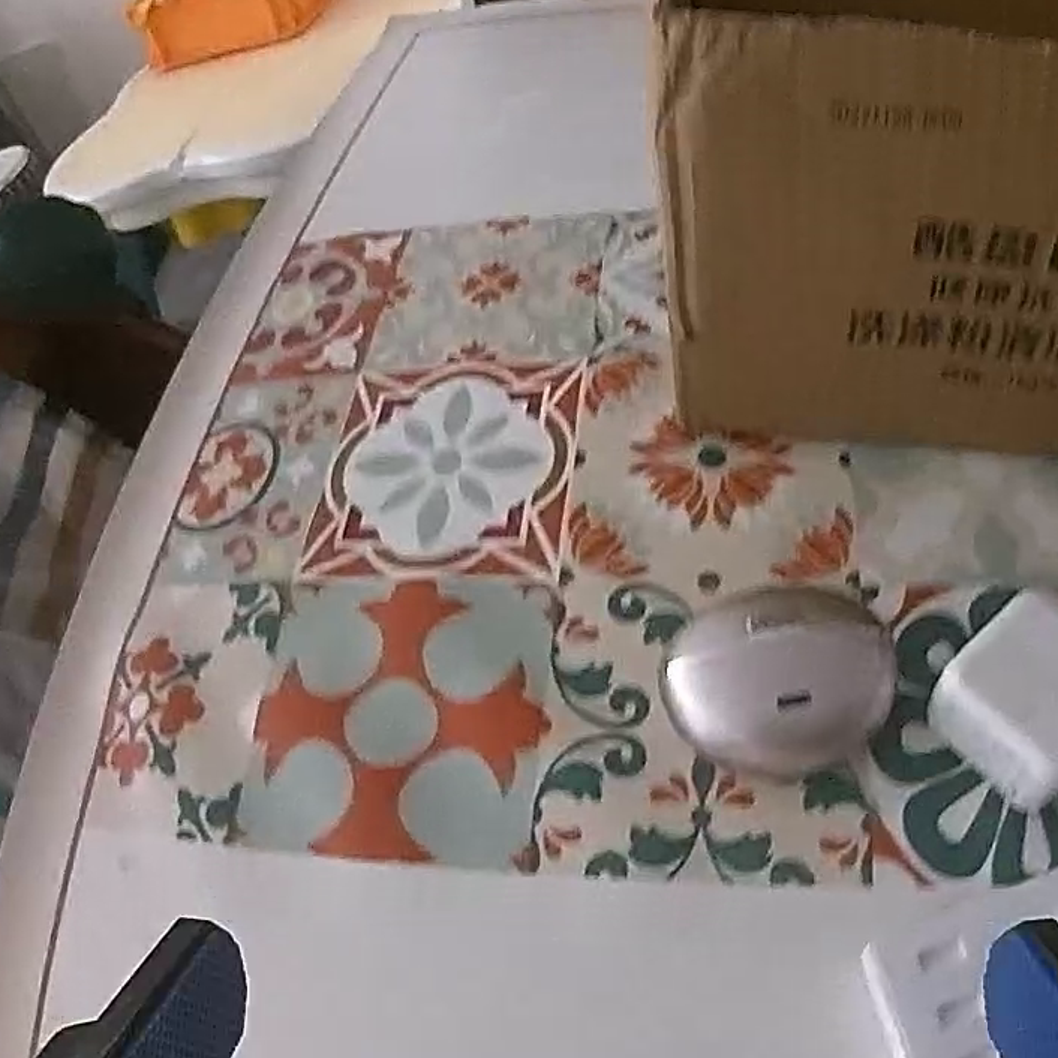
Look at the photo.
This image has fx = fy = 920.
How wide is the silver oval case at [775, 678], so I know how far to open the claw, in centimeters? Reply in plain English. Measured across, the silver oval case at [775, 678] comes to 6.1 centimeters.
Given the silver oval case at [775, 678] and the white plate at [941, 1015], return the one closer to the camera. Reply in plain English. From the camera's viewpoint, the closer of the silver oval case at [775, 678] and the white plate at [941, 1015] is the white plate.
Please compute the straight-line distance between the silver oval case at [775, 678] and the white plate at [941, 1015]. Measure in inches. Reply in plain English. The Euclidean distance from the silver oval case at [775, 678] to the white plate at [941, 1015] measures 3.7 inches.
